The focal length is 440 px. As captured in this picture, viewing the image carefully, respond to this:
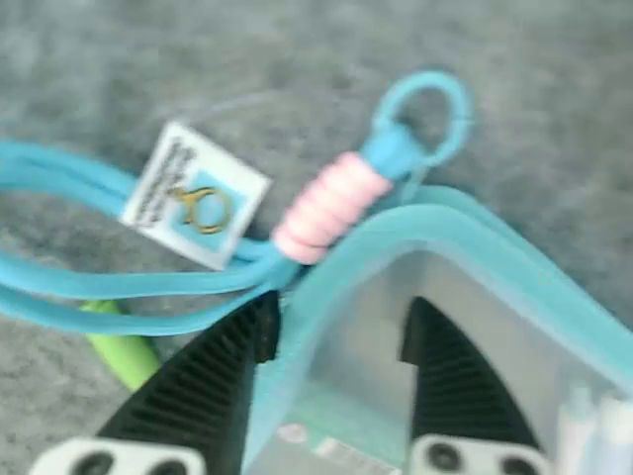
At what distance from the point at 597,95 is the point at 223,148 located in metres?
0.081

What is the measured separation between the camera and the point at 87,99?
0.098 m

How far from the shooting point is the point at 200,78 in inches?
3.74

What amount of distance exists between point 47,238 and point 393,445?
0.393ft

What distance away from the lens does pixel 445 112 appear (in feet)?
0.315

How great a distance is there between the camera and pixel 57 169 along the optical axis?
0.106 metres

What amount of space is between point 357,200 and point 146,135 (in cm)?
5.0

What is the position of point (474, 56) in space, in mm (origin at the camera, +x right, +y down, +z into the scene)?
(30, -37, 90)

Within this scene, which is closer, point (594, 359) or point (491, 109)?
point (491, 109)

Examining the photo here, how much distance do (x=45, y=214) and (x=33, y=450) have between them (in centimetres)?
9.7

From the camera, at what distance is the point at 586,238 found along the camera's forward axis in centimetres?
10.8

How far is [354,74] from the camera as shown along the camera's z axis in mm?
93

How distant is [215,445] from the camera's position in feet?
0.262

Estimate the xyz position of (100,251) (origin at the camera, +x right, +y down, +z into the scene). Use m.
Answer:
(-0.059, 0.004, 0.117)

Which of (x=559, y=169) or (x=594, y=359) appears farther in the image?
(x=594, y=359)

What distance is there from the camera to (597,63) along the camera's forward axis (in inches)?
3.54

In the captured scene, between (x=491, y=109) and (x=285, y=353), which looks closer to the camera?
(x=491, y=109)

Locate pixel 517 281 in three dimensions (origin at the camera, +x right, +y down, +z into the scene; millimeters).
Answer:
(49, 11, 114)

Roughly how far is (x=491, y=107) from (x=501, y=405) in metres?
0.061

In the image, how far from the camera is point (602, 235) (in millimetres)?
108
